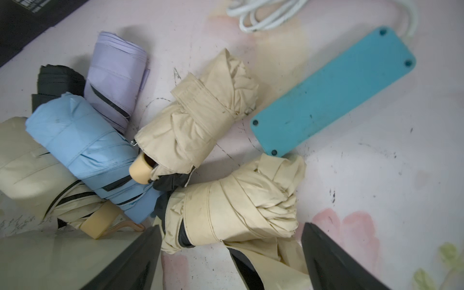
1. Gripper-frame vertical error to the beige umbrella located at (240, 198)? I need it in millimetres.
26 millimeters down
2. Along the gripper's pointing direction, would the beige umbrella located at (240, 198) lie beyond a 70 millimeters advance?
no
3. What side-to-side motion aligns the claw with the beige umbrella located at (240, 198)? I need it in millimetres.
9 millimeters to the right
